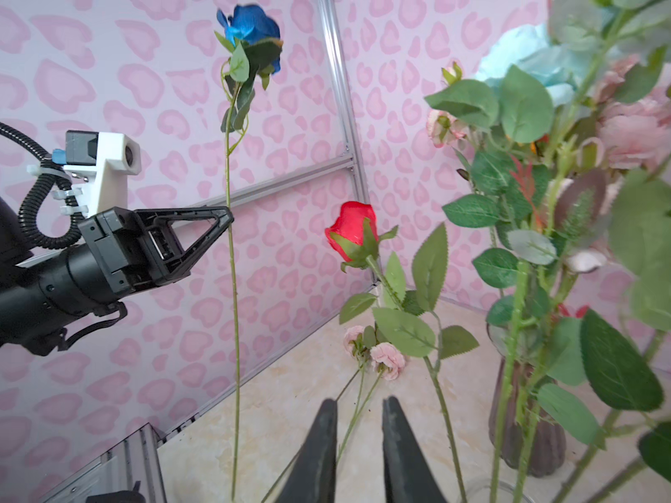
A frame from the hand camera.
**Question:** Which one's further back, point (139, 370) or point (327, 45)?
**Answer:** point (327, 45)

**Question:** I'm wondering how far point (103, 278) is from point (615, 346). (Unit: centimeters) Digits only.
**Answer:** 37.0

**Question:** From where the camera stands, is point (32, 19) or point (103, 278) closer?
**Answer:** point (103, 278)

